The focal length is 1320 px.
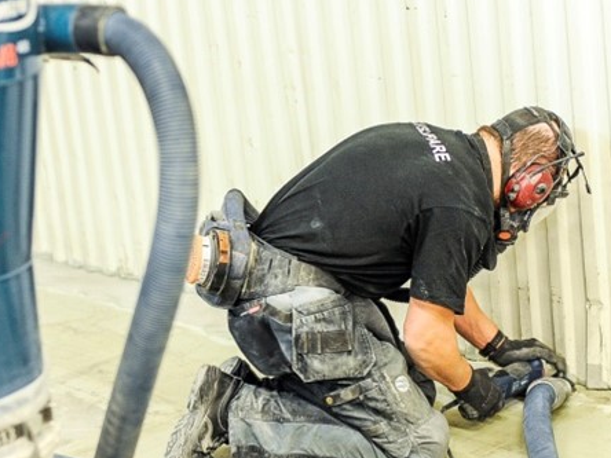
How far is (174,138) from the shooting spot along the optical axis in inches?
83.5

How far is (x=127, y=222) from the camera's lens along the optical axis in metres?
5.60

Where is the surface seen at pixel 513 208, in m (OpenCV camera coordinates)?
(0.58, -0.06, 3.72)

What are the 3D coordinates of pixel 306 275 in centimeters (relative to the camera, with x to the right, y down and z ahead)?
(0, 13, 370)

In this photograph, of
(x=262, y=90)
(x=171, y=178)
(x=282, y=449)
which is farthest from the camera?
(x=262, y=90)

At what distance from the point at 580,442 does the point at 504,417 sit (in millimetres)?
279

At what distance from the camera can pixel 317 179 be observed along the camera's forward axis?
3737 mm

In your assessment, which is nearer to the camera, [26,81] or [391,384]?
[26,81]

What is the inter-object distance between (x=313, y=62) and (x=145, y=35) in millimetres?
2444

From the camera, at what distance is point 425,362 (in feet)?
11.8

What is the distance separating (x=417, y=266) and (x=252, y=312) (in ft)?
1.63

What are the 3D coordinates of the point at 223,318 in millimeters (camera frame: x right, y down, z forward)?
(-315, 345, 5089)

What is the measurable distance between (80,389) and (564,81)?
1.93 m

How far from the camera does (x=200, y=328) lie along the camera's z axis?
5.03m

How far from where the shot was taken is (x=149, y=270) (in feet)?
7.14

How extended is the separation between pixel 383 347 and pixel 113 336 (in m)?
1.64

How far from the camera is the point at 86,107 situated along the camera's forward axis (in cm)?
564

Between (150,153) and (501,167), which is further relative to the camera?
(150,153)

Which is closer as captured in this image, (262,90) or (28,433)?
(28,433)

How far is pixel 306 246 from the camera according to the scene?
12.1 feet

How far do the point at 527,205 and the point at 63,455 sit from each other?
150cm

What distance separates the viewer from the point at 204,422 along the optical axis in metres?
3.73

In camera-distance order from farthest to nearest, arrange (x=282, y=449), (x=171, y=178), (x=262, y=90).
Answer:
(x=262, y=90), (x=282, y=449), (x=171, y=178)
